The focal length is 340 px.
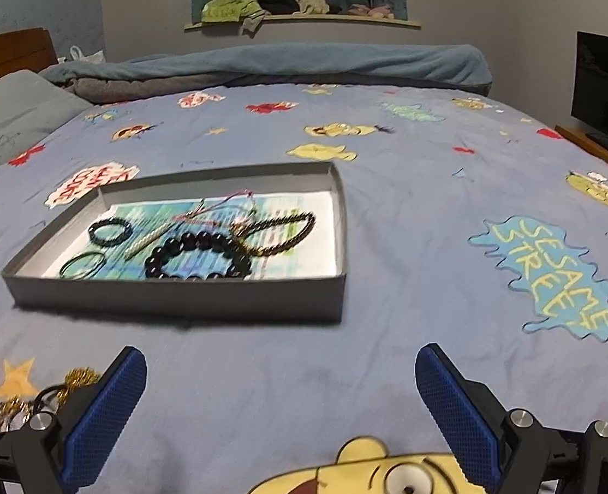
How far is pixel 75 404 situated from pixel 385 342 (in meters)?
0.16

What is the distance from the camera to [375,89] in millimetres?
996

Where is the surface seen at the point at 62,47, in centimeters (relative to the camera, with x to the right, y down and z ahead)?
(-142.5, -124.2, 136.6)

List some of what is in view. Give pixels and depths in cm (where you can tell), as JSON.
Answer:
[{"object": "blue cartoon blanket", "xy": [500, 173], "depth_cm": 40.2}, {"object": "grey shallow tray", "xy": [172, 296], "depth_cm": 19.5}, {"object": "gold chain bracelet", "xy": [11, 413]}, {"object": "folded duvet", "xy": [309, 64], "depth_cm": 106.9}, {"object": "big black bead bracelet", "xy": [199, 257]}]

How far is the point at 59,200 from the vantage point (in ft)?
1.32

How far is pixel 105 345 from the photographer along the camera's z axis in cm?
18.8

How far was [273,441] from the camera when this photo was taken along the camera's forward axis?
0.462 ft

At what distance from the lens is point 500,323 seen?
0.640 ft

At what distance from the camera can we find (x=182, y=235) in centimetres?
28.0

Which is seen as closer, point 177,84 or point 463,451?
point 463,451

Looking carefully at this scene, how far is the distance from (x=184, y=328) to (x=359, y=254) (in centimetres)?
14.1

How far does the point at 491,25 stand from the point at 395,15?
0.73m

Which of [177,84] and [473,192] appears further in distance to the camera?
[177,84]

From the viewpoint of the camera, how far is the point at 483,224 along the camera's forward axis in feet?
0.96

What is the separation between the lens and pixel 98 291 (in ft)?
0.65

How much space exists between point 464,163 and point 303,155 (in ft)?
0.76

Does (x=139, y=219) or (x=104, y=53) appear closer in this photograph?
(x=139, y=219)

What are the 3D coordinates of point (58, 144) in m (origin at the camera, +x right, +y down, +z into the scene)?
(-0.624, -0.273, 0.664)
